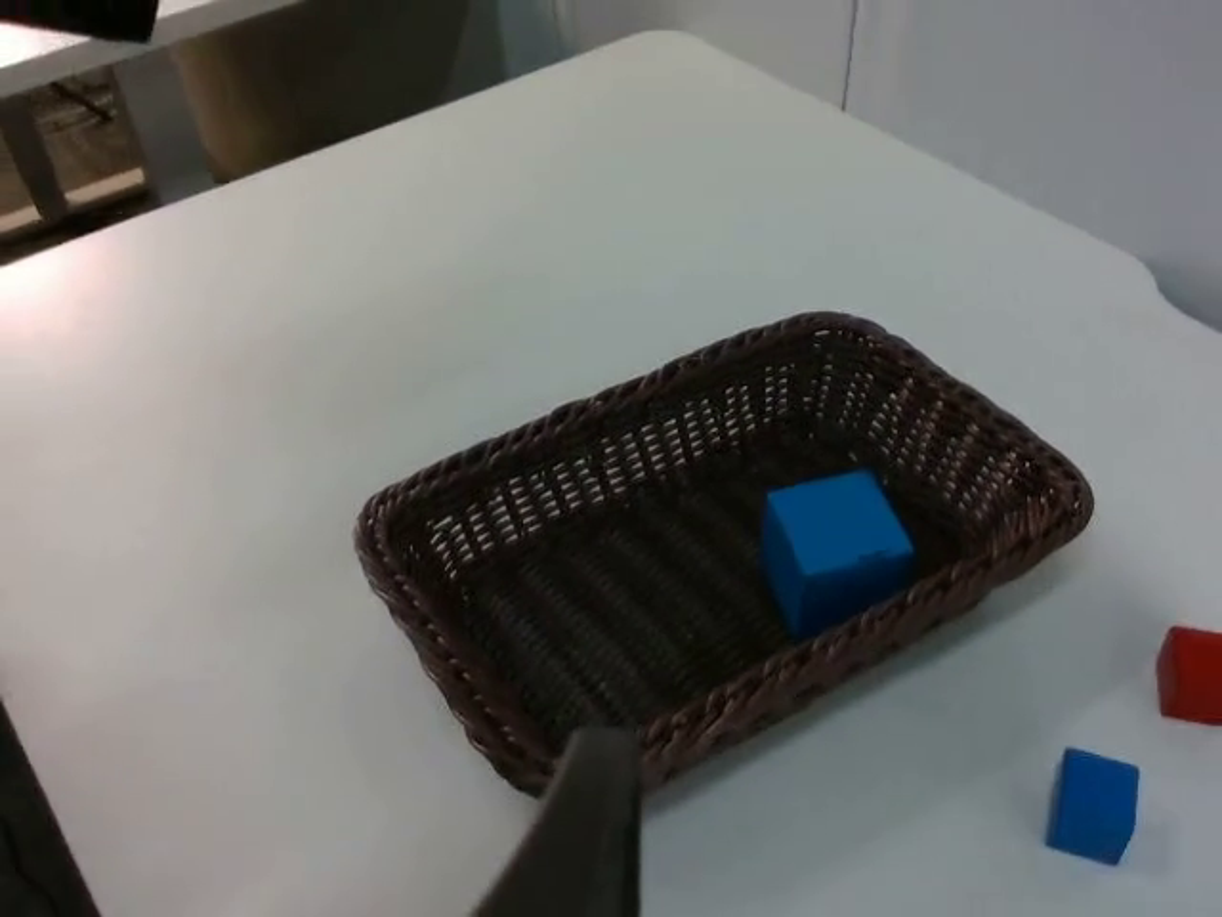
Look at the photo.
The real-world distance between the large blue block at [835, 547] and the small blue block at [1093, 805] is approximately 14 cm.
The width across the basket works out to 18 cm.
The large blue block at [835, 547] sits 50 cm from the camera.
